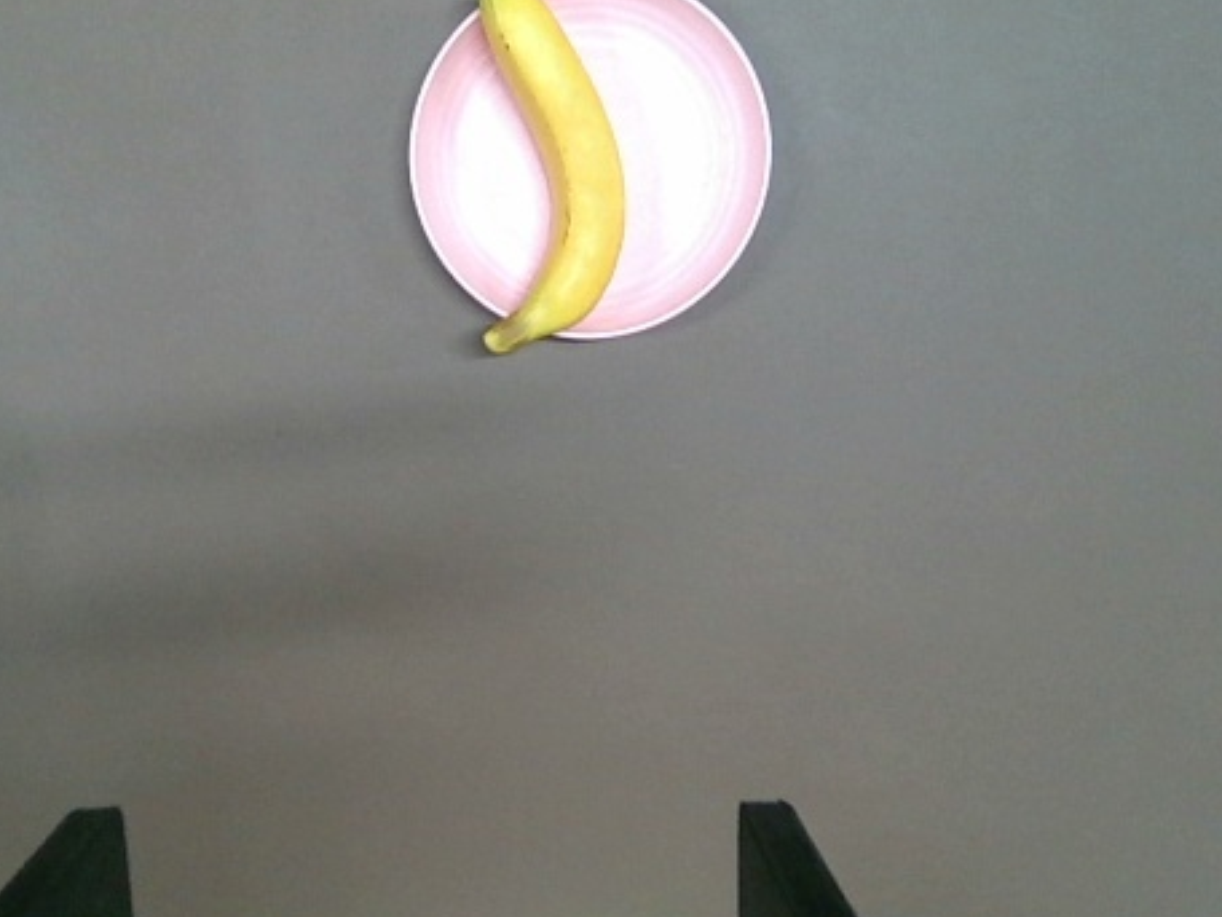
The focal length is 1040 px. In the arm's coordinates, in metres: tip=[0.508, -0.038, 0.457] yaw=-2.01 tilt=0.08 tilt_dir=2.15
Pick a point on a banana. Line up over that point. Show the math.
Banana: at (558, 156)
Spot straight below the gripper: (508, 403)
Offset right in the picture ≈ 0.029 m
Offset up in the picture ≈ 0.138 m
Picture right, in the arm's axes = (cos(yaw), sin(yaw)) = (cos(-2.01), sin(-2.01)) = (-0.425, -0.905)
Picture up, in the arm's axes = (-sin(yaw), cos(yaw)) = (0.905, -0.425)
Move = offset right × picture right + offset up × picture up = 0.029 × (-0.425, -0.905) + 0.138 × (0.905, -0.425) = (0.113, -0.085) m
Target = tip + move = (0.508, -0.038) + (0.113, -0.085) = (0.621, -0.123) m
Distance to move = √(0.113² + (-0.085)²) = 0.141 m
Lined up to begin with (within 0.02 m)? 0.141 ≥ 0.02, so no
